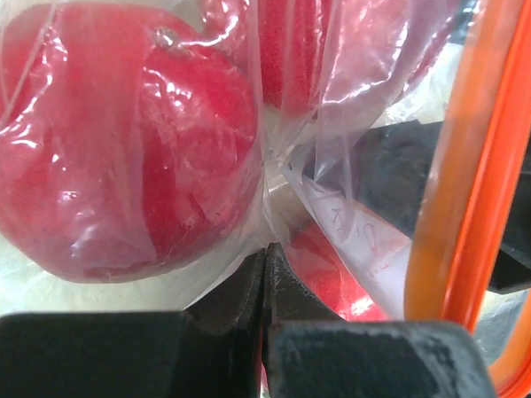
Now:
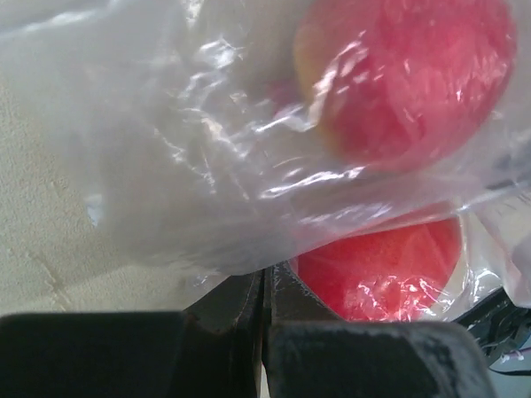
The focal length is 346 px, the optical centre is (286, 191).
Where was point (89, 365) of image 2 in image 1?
on the gripper
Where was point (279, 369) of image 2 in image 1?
on the gripper
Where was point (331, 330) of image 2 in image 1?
on the gripper
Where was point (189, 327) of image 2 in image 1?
on the gripper
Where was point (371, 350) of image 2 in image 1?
on the gripper
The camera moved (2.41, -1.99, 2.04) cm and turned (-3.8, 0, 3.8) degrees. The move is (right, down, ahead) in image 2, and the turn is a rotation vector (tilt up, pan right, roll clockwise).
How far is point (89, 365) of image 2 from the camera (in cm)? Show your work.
Same point in image 1: it moves with the camera, so can't triangulate
Estimated depth ≈ 3.0 cm
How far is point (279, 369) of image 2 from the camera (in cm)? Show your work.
Same point in image 1: it moves with the camera, so can't triangulate
Estimated depth ≈ 3.1 cm
